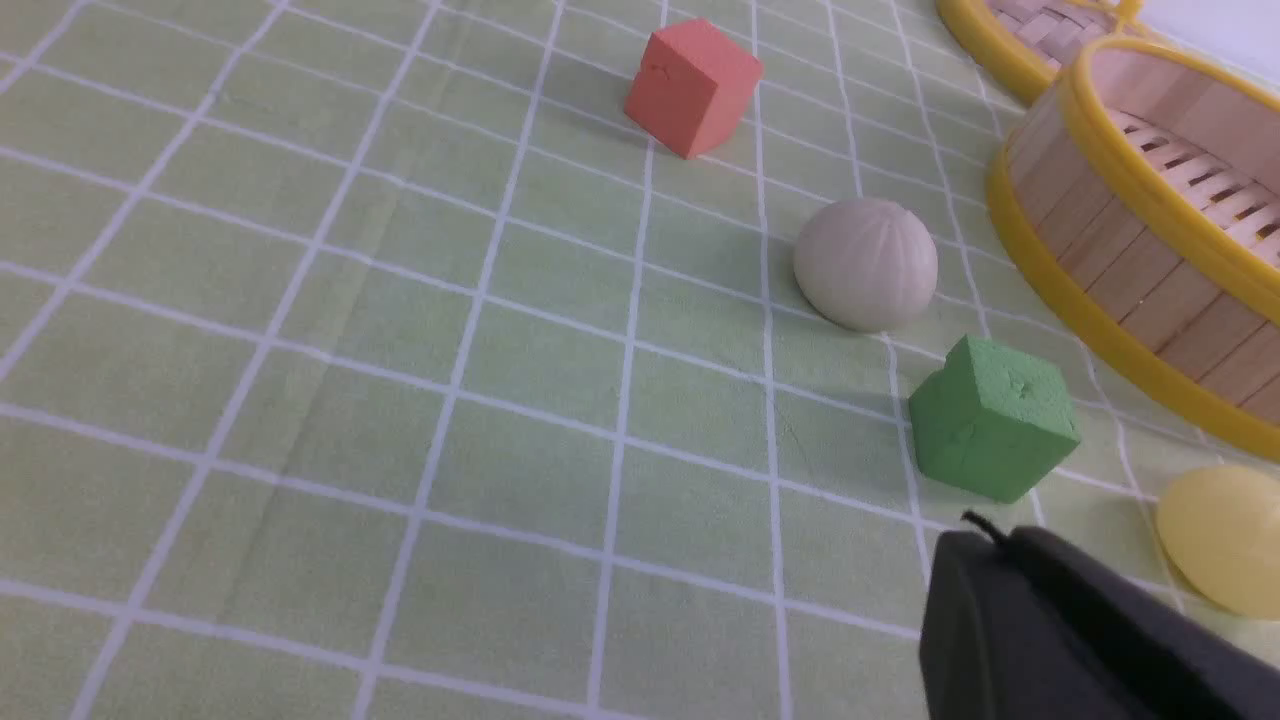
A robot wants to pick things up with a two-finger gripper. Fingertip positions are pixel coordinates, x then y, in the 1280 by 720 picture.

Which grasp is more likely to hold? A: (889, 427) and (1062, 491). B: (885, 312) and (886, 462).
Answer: A

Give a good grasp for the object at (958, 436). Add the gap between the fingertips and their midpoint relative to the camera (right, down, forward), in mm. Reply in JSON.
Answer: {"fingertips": [[865, 385], [1077, 484]], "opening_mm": 79, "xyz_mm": [108, 21, 299]}

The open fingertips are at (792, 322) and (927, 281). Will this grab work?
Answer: Yes

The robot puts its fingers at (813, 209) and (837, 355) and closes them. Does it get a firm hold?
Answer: Yes

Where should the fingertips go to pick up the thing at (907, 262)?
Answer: [[761, 217], [951, 331]]

